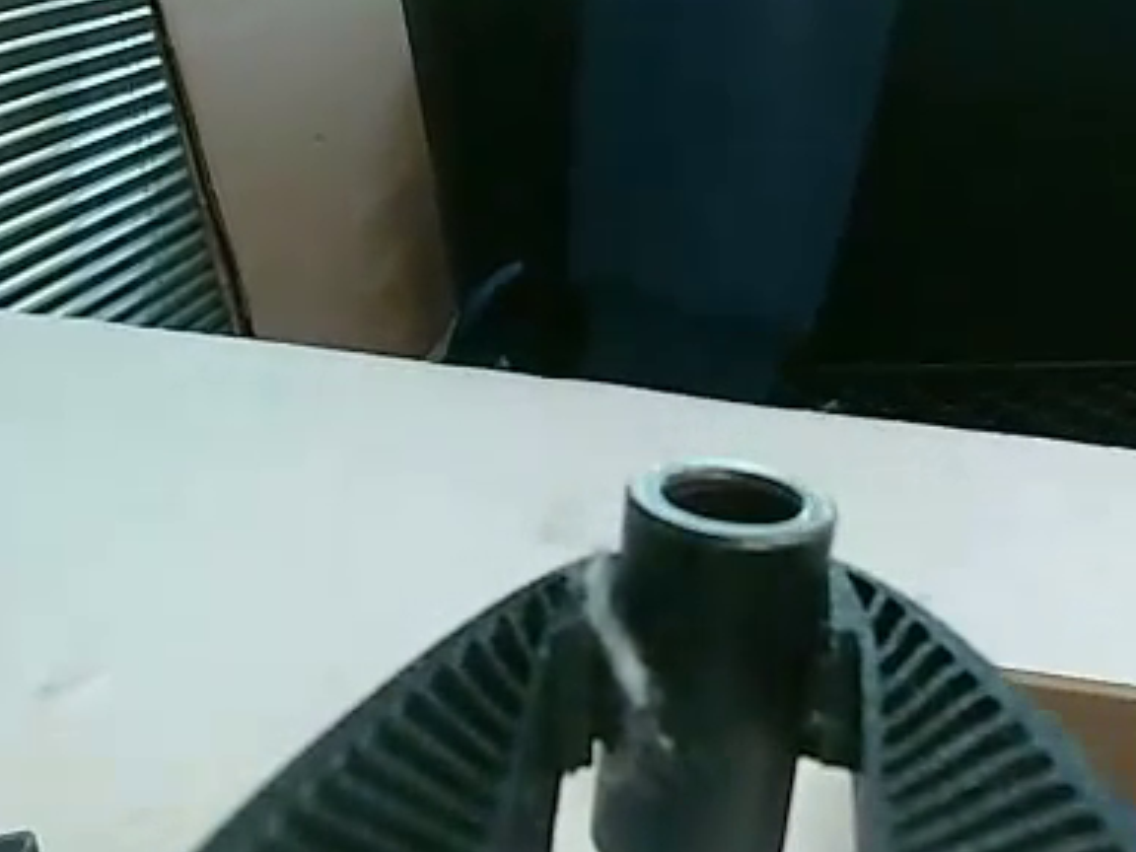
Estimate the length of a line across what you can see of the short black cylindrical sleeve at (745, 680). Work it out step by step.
Real span ≈ 2.0 cm
Edges: (609, 674), (819, 684)
Apparent span = √((819 - 609)² + (684 - 674)²) = 210 px
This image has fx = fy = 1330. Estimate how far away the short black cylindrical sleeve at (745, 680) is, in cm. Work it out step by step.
Distance = focal length · real span / apparent span = 1330 · 2.0 / 210 = 12.7 cm
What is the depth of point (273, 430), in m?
0.48
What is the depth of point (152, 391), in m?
0.51
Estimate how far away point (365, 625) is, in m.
0.38
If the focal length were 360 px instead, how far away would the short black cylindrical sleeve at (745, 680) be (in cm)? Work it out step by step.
Distance = focal length · real span / apparent span = 360 · 2.0 / 210 = 3.4 cm
